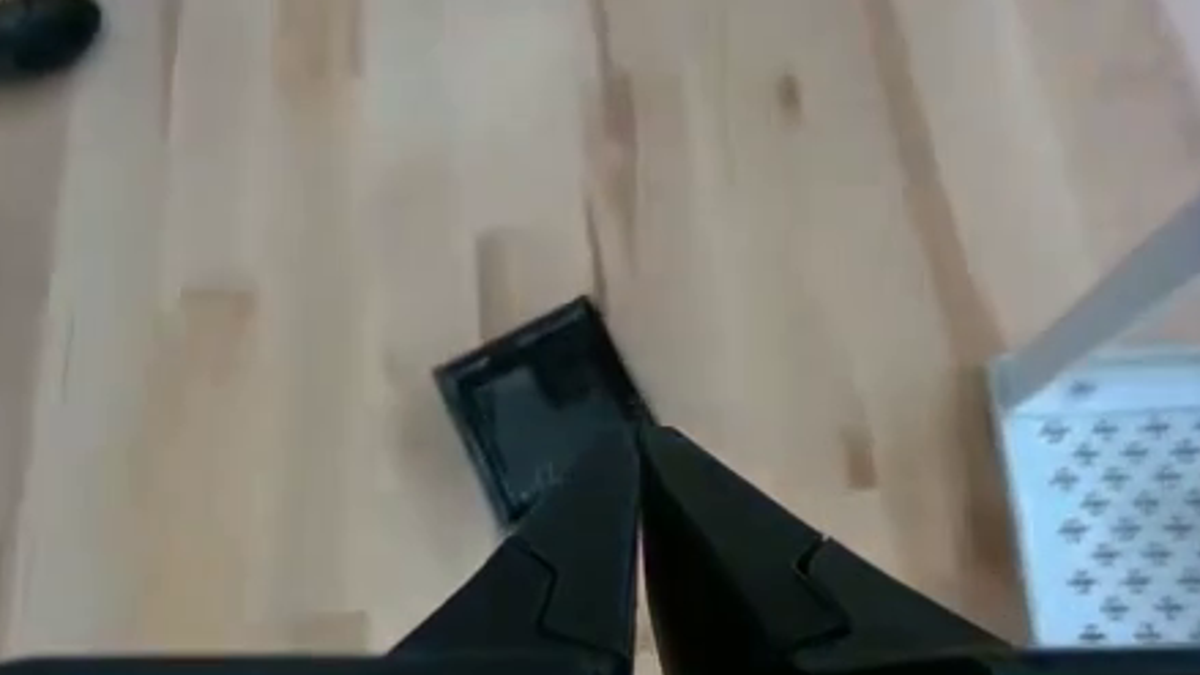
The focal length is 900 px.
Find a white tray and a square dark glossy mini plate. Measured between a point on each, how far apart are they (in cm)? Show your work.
White tray: at (1179, 547), depth: about 27.5 cm
Square dark glossy mini plate: at (534, 392), depth: about 31.6 cm
Offset in the image plane: about 20.7 cm
Depth offset = 31.6 - 27.5 = 4.1 cm
Total distance = sqrt(offset in the image plane^2 + depth offset^2) = sqrt(20.7^2 + 4.1^2) = 21.1 cm
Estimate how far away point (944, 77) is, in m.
0.342
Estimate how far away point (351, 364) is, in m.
0.334
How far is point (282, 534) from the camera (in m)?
0.315
